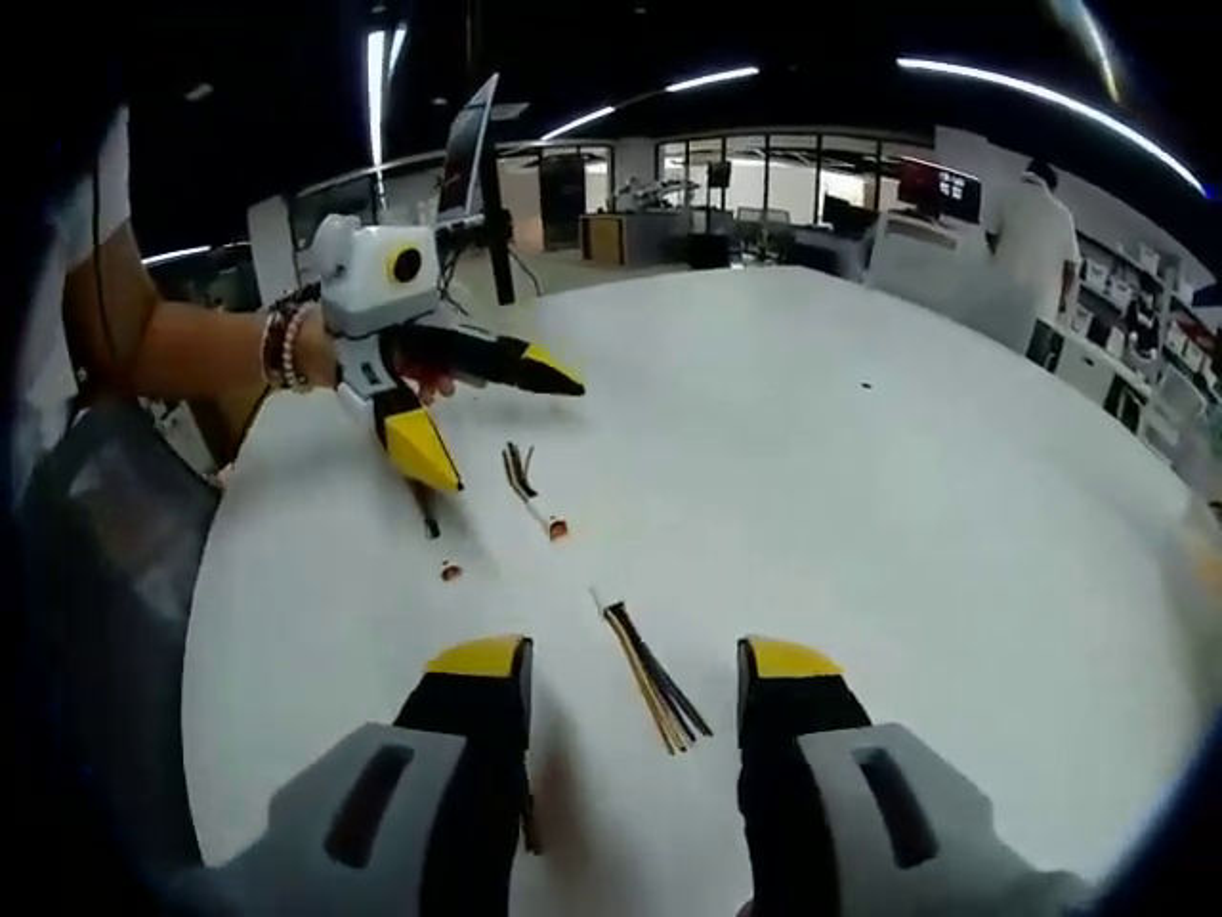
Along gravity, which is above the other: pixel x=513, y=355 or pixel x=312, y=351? pixel x=312, y=351
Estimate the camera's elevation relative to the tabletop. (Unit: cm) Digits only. 15.2
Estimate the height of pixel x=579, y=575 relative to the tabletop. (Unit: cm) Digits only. 0.0
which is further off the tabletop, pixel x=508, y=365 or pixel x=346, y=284 pixel x=346, y=284
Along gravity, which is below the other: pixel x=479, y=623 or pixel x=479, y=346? pixel x=479, y=623
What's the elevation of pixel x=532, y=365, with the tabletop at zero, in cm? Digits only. 5.2
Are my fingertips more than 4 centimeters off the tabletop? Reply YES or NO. NO.
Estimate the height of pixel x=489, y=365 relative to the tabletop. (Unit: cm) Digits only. 5.5
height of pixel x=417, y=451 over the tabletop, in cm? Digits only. 5.4
